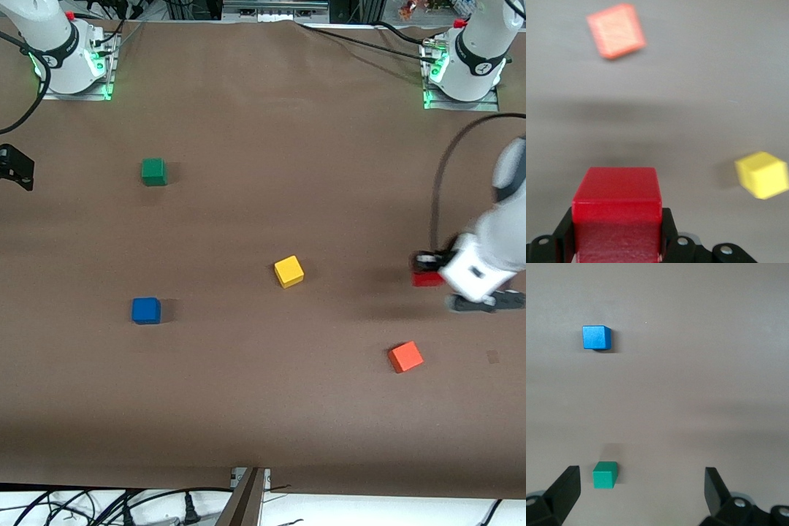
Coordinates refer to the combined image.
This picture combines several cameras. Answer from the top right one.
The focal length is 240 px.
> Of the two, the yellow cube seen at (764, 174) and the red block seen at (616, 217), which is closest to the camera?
the red block
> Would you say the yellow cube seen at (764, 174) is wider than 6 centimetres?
Yes.
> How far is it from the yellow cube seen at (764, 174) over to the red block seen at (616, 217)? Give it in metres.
Somewhere around 0.299 metres.
